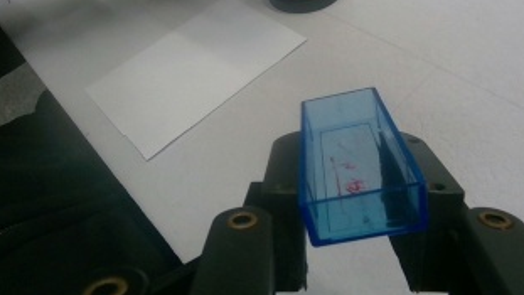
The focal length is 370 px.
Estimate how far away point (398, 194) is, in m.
0.075
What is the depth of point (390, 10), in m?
0.292
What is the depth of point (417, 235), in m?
0.079
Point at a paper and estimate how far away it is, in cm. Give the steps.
Pixel: (165, 88)
Endpoints: (115, 126), (261, 16)
Size in the image = sqrt((261 - 115)^2 + (126 - 16)^2) = 183 px
Real size ≈ 14.5 cm
Depth = focal length * real size / size in the image = 370 * 14.5 / 183 = 29.3 cm
